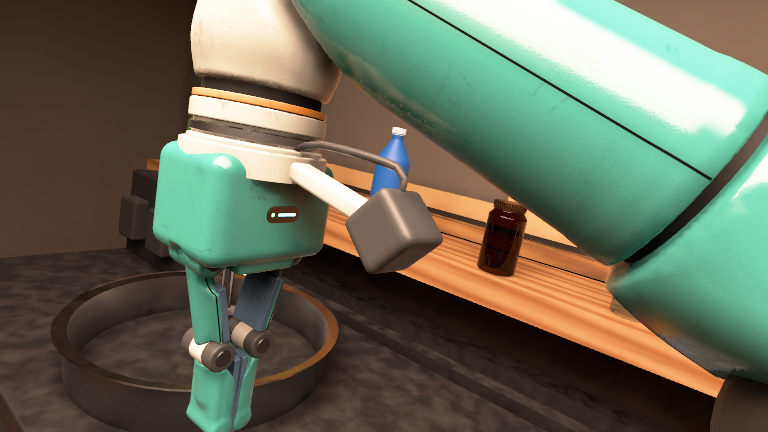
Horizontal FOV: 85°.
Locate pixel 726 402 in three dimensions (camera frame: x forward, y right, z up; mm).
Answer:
(128, 104, -57)

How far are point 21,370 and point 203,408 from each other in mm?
793

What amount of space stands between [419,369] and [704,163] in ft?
3.257

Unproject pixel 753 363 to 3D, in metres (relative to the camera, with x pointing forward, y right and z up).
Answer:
(0.105, 0.092, -0.037)

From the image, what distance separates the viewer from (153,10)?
202.2 centimetres

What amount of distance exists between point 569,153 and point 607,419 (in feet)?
3.861

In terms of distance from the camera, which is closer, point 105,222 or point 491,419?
point 491,419

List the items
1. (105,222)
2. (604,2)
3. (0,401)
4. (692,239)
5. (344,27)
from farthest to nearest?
(105,222), (0,401), (344,27), (604,2), (692,239)

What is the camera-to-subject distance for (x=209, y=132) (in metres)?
0.180

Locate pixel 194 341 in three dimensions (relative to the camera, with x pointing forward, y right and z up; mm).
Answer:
(209, -94, -62)

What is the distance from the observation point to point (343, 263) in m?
1.642

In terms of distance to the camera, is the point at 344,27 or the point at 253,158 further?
the point at 253,158

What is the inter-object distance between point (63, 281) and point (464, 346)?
1134 mm

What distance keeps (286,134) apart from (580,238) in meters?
0.124

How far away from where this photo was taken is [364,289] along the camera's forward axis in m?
1.585

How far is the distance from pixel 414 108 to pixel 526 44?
0.043 m

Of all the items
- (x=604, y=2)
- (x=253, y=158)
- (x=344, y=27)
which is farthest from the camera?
(x=253, y=158)

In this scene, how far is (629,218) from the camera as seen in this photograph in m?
0.118

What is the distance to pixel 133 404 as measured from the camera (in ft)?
2.137

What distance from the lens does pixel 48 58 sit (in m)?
1.754

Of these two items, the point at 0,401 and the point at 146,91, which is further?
the point at 146,91

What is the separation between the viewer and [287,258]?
0.696 feet

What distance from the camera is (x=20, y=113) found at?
5.662ft
